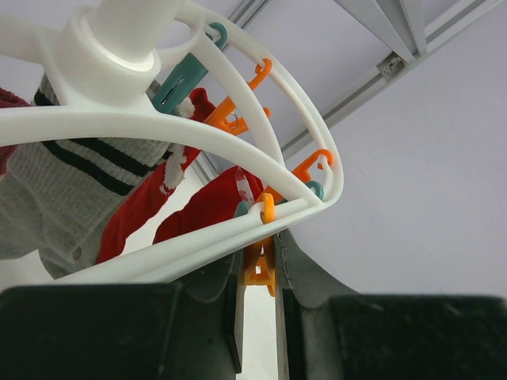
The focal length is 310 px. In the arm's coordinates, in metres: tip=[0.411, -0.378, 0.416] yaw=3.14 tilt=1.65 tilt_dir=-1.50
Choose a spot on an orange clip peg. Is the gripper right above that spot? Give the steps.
Orange clip peg: pixel (261, 267)
Going straight down, the gripper lands at: (259, 230)
Offset right in the image ≈ 0.000 m
Offset up in the image ≈ -0.021 m
Image right, in the arm's axes = (cos(yaw), sin(yaw)) = (cos(3.14), sin(3.14)) = (-1.000, 0.002)
Image up, in the arm's axes = (-sin(yaw), cos(yaw)) = (-0.002, -1.000)
Move = offset right * image right + offset up * image up = 0.000 * (-1.000, 0.002) + (-0.021) * (-0.002, -1.000) = (0.000, 0.021) m
Goal = tip + move = (0.411, -0.378) + (0.000, 0.021) = (0.411, -0.357) m
Length of the move = sqrt(0.000^2 + 0.021^2) = 0.021 m
Lined up (within 0.02 m)? 0.021 >= 0.02, so no
